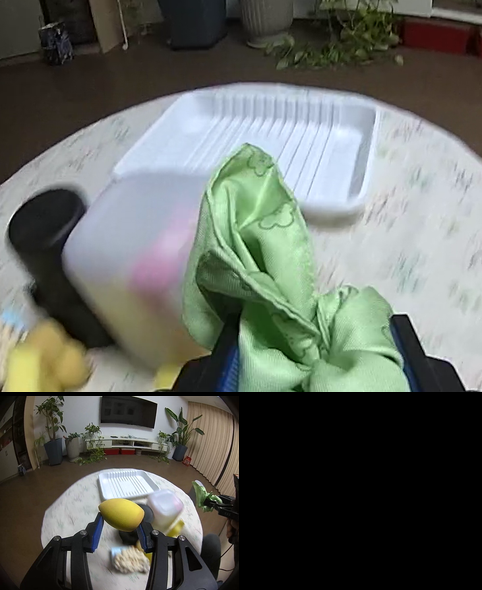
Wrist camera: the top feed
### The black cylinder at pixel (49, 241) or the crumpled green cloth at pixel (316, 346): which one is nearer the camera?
Should be the crumpled green cloth.

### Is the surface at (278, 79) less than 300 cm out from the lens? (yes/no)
Yes.

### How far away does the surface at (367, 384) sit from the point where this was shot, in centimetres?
I'd estimate 7.7 cm.

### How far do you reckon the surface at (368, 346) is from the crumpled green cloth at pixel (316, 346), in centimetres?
approx 1.6 cm

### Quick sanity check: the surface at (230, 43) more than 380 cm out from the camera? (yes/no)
No.

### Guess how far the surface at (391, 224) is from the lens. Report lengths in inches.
The depth is 13.9 in.

